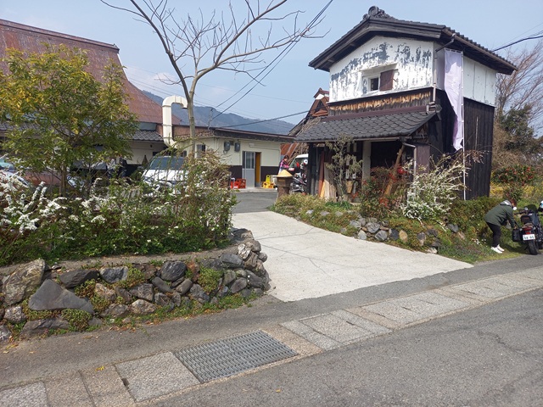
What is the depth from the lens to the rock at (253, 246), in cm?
536.0
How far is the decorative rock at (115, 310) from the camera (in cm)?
414.8
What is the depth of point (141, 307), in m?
4.256
